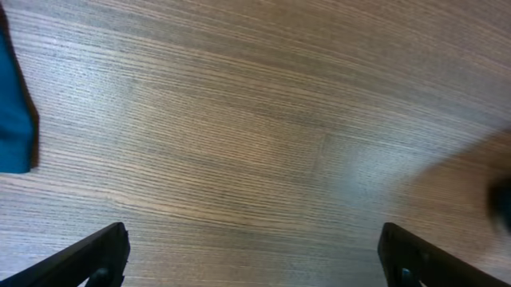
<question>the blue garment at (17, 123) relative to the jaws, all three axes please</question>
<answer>16.2 cm left, 0.8 cm up and 9.2 cm forward</answer>
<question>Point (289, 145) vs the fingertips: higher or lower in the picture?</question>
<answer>higher</answer>
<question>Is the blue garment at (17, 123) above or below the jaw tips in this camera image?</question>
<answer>above</answer>
